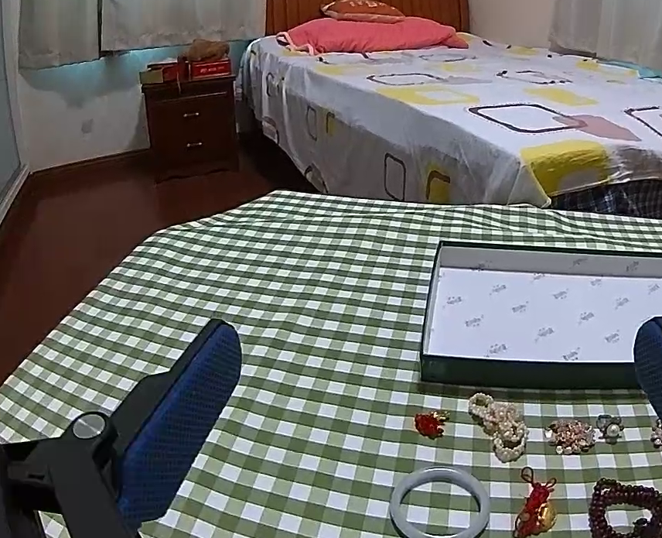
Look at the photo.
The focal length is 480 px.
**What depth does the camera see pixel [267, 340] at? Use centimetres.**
Close to 47.7 cm.

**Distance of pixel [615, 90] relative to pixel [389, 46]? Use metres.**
~1.127 m

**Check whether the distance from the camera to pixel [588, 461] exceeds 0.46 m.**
No

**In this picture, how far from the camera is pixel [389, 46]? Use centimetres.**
I'd estimate 206.5 cm.

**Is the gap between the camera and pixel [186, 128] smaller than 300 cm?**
Yes

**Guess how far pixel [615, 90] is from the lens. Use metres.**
1.300 m or so.

